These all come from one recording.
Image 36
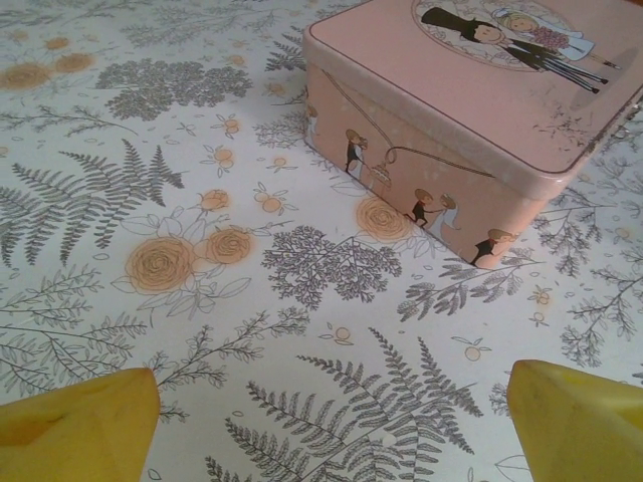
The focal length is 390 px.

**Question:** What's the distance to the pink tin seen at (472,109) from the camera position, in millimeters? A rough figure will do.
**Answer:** 207 mm

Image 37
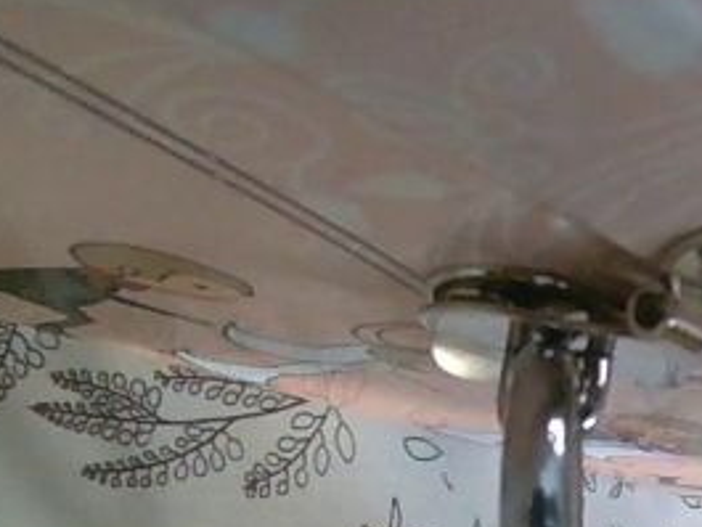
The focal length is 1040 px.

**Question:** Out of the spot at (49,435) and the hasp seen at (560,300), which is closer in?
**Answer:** The hasp seen at (560,300)

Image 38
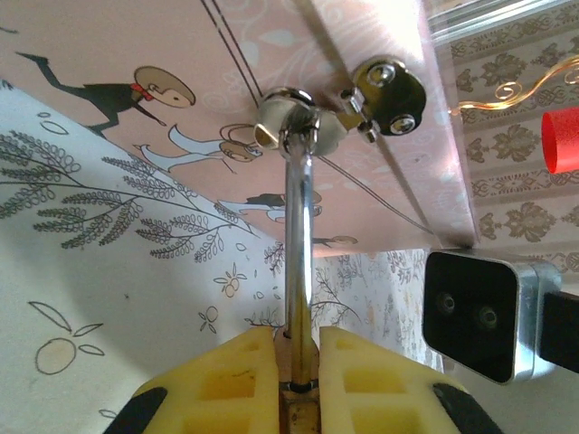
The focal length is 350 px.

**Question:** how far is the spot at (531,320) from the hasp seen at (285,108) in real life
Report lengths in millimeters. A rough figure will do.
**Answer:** 105 mm

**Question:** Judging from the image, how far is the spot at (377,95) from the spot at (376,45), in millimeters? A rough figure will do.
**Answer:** 12 mm

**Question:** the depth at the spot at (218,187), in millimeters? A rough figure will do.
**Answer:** 123 mm

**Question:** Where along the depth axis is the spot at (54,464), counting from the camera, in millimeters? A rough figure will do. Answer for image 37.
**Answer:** 107 mm

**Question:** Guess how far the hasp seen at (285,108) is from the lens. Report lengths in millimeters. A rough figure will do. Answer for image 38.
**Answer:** 79 mm

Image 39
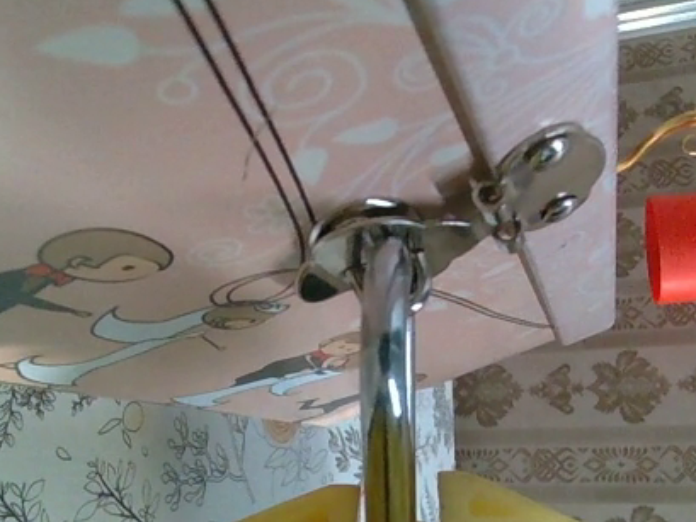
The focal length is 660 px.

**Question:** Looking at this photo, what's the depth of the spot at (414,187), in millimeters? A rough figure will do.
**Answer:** 82 mm

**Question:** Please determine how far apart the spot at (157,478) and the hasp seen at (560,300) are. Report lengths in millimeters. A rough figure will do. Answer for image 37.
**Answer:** 60 mm

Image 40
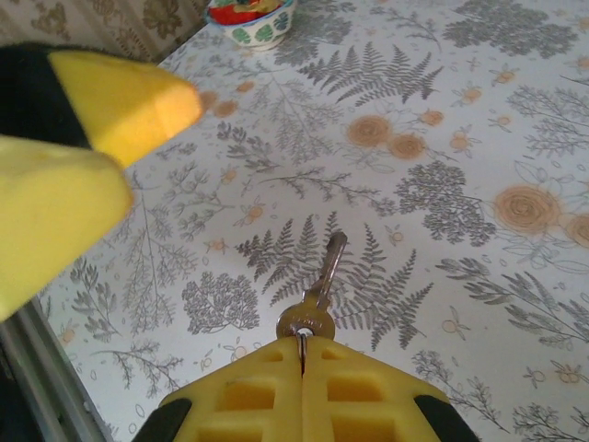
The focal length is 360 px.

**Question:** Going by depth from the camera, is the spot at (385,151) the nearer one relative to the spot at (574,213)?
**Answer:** No

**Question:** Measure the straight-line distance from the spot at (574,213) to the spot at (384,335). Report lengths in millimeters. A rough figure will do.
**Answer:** 157 mm

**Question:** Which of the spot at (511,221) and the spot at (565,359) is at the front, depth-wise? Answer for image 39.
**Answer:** The spot at (511,221)

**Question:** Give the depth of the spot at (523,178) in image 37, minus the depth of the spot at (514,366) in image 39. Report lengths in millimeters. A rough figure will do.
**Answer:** -591 mm

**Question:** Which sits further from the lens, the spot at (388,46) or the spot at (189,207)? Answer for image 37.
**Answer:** The spot at (189,207)

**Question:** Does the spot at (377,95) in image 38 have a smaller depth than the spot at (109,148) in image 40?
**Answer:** Yes

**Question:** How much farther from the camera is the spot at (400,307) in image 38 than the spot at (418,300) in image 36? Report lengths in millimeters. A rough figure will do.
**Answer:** 135 mm

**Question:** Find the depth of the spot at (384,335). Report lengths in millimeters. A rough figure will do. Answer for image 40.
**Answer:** 237 mm

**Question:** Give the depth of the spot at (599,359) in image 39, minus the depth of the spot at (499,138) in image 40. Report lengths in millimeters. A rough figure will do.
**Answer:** 326 mm

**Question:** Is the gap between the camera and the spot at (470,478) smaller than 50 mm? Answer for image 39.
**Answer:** No

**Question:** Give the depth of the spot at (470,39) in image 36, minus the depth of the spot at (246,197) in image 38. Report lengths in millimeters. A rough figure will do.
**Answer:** 121 mm

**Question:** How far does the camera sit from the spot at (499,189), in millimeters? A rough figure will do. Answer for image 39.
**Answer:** 82 mm

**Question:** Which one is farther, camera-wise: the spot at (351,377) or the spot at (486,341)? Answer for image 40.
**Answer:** The spot at (486,341)

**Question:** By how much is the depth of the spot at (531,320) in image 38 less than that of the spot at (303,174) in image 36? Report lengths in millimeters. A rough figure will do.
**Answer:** 174 mm

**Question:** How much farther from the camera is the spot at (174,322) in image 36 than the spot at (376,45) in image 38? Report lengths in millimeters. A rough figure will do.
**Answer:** 149 mm

